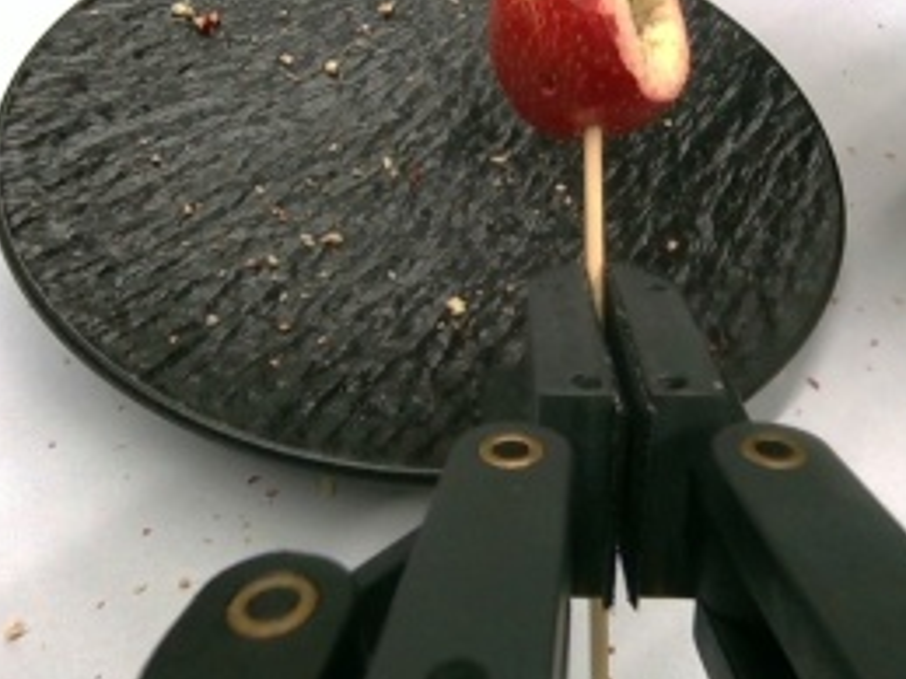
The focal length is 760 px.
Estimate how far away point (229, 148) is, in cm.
19.1
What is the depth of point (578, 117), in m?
0.101
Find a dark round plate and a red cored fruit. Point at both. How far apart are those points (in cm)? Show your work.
Dark round plate: pixel (264, 197), depth ≈ 18.3 cm
Red cored fruit: pixel (585, 33), depth ≈ 9.5 cm
Difference in the image plane ≈ 7.1 cm
Depth difference = 18.3 - 9.5 = 8.8 cm
Total distance = sqrt(difference in the image plane^2 + depth difference^2) = sqrt(7.1^2 + 8.8^2) = 11.3 cm
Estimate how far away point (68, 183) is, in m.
0.167
